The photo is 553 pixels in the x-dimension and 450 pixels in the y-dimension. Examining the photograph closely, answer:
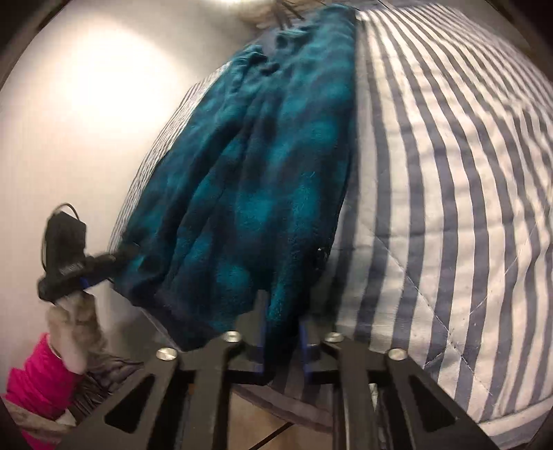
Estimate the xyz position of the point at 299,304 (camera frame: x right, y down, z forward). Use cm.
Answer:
(1.1, 3.5, 10.7)

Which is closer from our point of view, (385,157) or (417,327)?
(417,327)

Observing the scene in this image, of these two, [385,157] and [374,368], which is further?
[385,157]

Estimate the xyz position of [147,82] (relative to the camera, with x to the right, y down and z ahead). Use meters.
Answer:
(-0.480, -0.568, 0.512)

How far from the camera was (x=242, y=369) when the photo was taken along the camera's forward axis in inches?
2.56

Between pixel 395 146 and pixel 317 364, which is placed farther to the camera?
pixel 395 146

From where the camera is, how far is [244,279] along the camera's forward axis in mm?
134

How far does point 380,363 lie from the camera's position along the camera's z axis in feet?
0.21

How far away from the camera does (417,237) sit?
10.1cm

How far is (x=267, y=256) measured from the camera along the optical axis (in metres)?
0.13

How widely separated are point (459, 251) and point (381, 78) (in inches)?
7.08

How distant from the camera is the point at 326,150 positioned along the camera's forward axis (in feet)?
0.41

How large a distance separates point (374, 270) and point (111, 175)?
2.373 feet

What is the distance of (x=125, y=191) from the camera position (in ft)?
1.76

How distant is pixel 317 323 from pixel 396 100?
0.18 m

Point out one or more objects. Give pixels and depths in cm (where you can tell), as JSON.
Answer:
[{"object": "jacket", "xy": [249, 172], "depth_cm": 15.9}, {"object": "quilt", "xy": [449, 172], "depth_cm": 9.7}, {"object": "wooden floor", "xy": [255, 408]}, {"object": "pink sleeve", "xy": [37, 377]}, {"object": "pale wall", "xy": [86, 138]}]

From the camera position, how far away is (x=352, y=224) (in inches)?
4.91

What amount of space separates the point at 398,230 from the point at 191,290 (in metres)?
0.14
